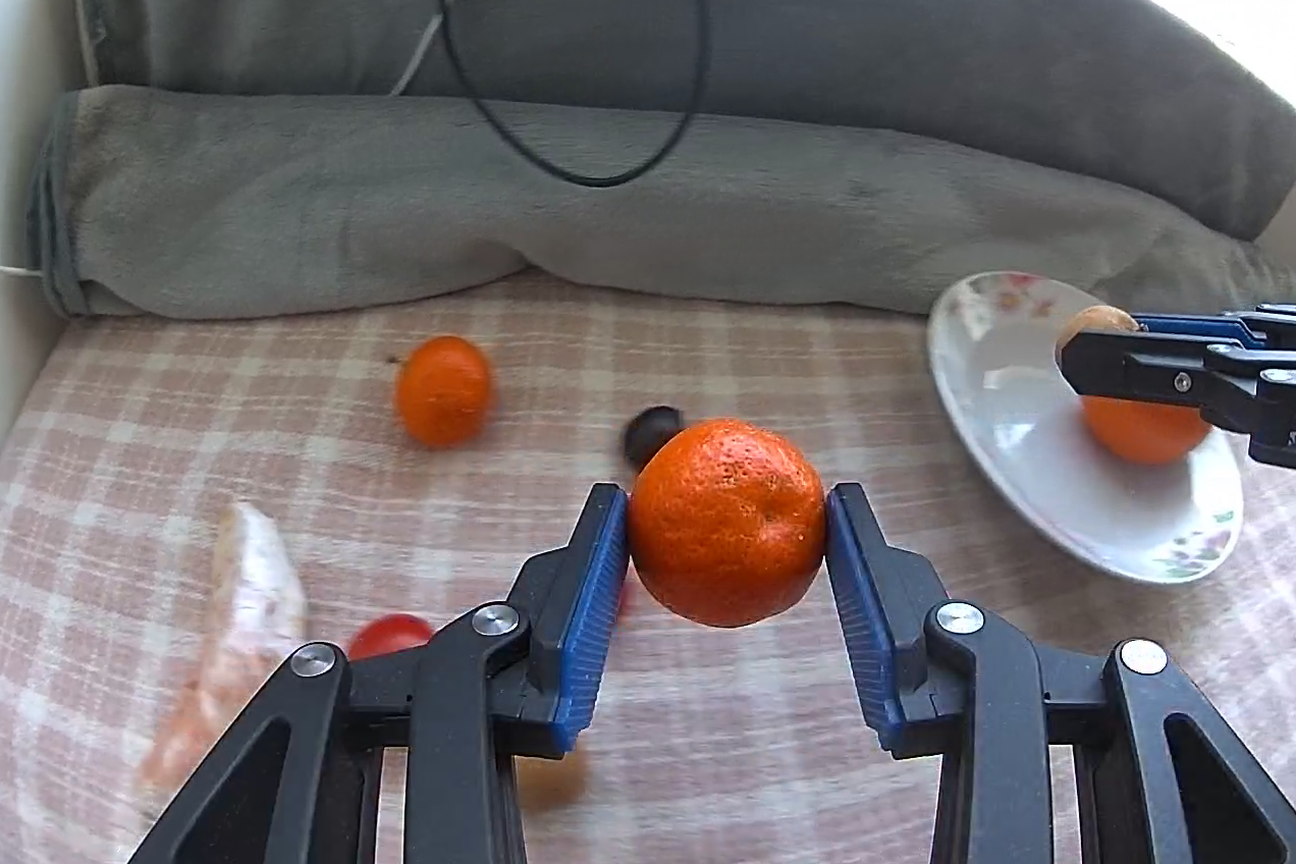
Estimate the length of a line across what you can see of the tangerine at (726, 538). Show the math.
True span ≈ 4.1 cm
Endpoints: (726, 419), (726, 627)
Span in pixels = 627 − 419 = 208 px
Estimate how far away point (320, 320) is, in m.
0.22
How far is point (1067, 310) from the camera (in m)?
0.30
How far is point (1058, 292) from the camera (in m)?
0.30
